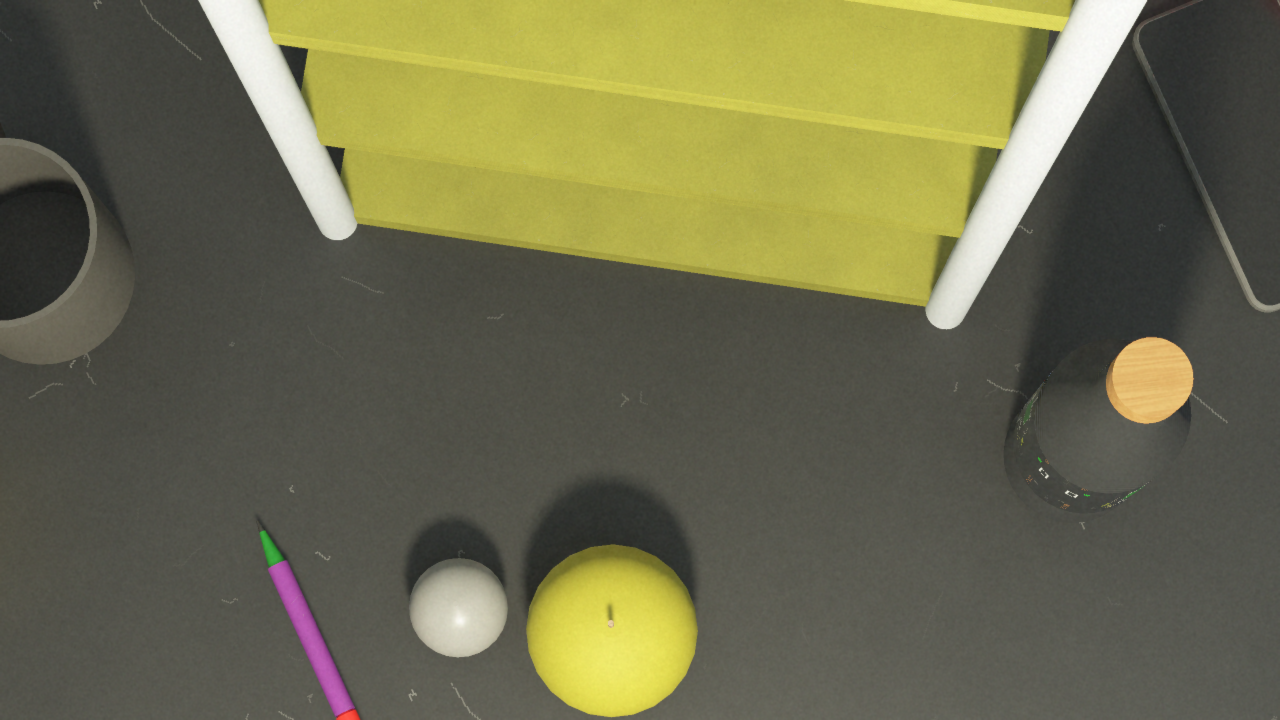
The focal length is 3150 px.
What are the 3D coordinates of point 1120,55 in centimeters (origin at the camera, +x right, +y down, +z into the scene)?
(21.8, -13.8, 142.4)

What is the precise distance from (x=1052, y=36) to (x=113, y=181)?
0.429 meters

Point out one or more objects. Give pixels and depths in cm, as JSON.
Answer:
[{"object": "pen", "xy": [307, 631], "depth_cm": 137.5}]

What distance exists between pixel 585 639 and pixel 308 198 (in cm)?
21.9

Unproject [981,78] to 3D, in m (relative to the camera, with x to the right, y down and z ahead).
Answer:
(0.118, -0.097, 1.082)

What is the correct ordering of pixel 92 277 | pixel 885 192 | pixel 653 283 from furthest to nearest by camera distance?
pixel 653 283 → pixel 92 277 → pixel 885 192

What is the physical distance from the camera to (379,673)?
1.382 m

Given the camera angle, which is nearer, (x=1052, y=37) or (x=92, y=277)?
(x=92, y=277)

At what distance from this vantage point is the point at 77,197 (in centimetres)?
141.1

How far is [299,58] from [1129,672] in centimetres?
46.2

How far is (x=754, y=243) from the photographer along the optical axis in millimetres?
1395

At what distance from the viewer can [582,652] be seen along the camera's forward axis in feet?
4.324

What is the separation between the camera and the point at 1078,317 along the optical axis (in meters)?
1.405

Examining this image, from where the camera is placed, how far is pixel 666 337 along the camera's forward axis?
1.405m

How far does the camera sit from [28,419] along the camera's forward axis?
140.0 centimetres

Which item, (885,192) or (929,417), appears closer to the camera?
(885,192)

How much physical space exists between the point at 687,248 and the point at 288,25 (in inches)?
13.64

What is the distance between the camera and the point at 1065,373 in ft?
4.100
